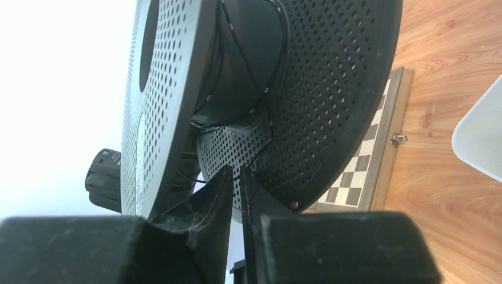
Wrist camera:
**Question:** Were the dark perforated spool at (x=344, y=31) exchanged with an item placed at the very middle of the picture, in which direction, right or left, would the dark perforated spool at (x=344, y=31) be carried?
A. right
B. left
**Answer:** B.

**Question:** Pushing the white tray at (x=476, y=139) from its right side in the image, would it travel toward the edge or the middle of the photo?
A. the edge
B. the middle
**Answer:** B.

